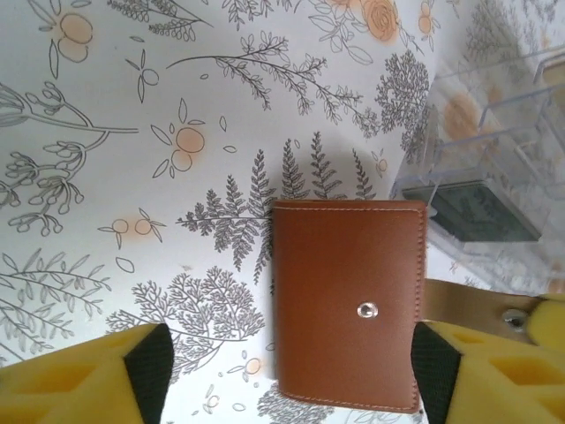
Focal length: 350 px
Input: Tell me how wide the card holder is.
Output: Around 2.8 in
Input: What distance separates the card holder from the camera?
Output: Around 6.4 in
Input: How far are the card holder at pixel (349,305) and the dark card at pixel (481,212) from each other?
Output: Around 4.6 in
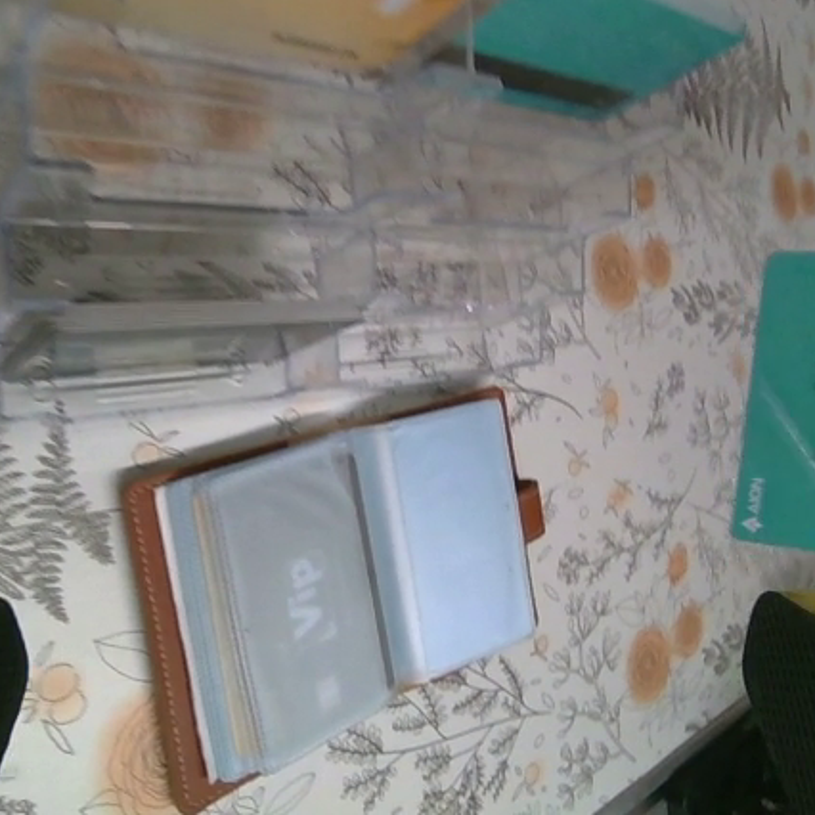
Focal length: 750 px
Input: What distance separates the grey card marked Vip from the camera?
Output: Around 9.5 in
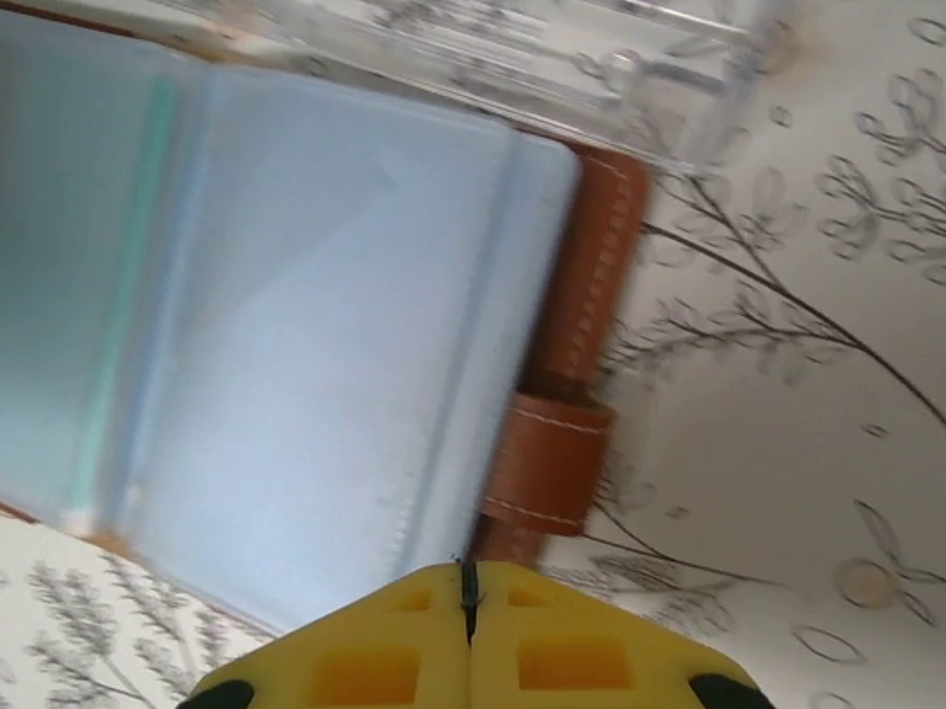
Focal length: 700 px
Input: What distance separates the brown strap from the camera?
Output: Around 4.4 in
